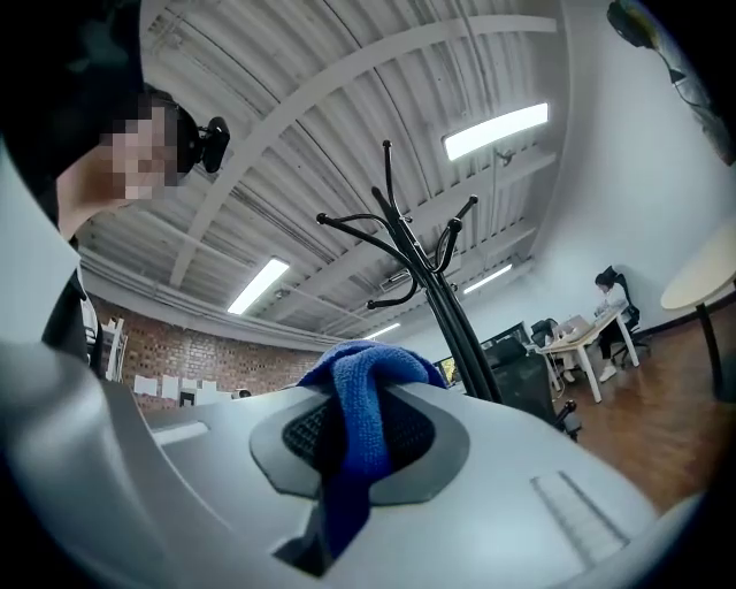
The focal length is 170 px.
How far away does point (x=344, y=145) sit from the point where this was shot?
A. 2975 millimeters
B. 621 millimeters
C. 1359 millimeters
C.
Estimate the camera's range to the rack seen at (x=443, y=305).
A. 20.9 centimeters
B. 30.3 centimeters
B.
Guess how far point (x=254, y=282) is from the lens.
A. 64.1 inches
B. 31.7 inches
A.
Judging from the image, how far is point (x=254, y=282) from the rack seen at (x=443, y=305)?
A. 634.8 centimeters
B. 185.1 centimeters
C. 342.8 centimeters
B.
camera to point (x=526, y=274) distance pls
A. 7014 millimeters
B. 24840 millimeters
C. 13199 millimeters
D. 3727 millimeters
D.
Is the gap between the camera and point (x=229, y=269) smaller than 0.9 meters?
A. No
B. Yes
A.
